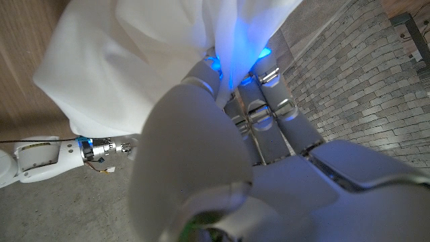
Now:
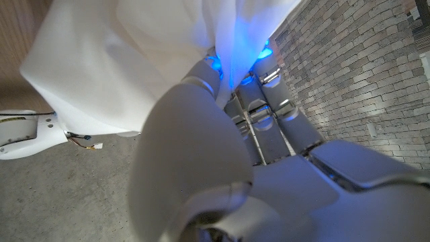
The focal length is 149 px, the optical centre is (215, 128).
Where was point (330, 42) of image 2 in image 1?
[336, 78]
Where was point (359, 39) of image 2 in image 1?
[364, 76]
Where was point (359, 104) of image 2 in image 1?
[371, 137]
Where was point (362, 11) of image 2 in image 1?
[365, 52]
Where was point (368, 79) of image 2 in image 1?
[377, 113]
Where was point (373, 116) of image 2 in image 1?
[387, 150]
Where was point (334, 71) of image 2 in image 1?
[342, 104]
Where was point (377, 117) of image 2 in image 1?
[391, 151]
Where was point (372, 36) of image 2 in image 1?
[377, 74]
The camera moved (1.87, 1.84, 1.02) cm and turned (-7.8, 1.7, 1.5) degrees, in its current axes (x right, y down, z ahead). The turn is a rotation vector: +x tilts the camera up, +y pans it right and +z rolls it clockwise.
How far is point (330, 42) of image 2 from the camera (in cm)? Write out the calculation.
Match in image 1: (336, 78)
Lens distortion: small, but non-square pixels can throw off triangulation
Estimated depth ~ 45.4 cm
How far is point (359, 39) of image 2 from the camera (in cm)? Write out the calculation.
Match in image 1: (364, 76)
Lens distortion: small, but non-square pixels can throw off triangulation
Estimated depth ~ 41.7 cm
